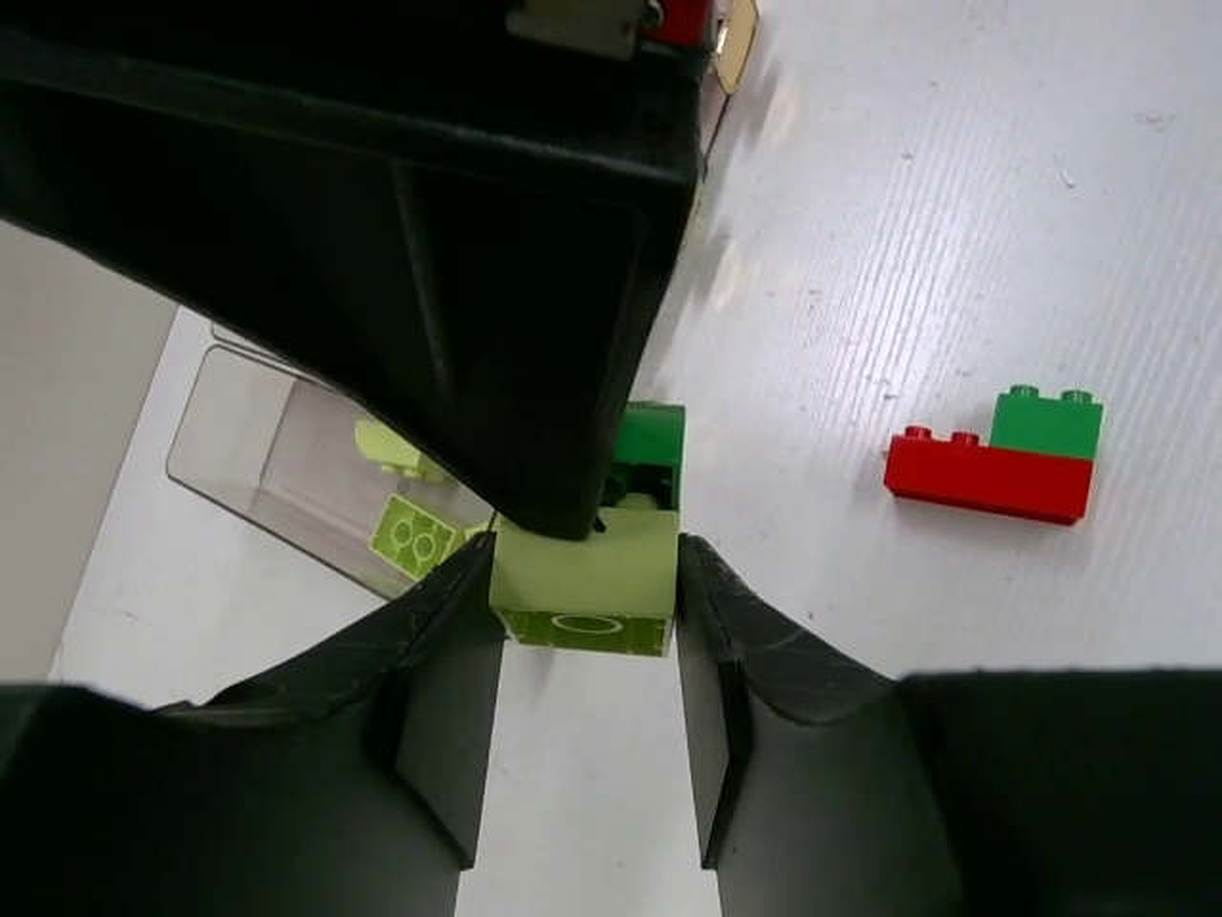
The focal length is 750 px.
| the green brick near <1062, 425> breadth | 2 cm |
